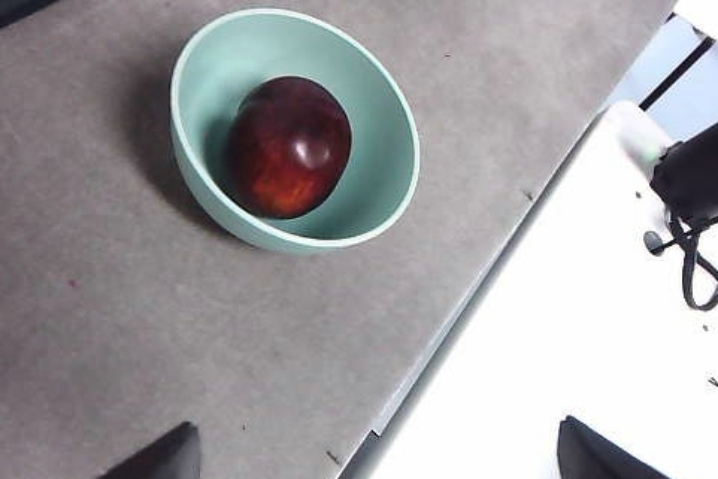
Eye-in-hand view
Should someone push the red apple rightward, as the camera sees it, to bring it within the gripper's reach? yes
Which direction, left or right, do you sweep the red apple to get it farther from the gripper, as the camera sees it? left
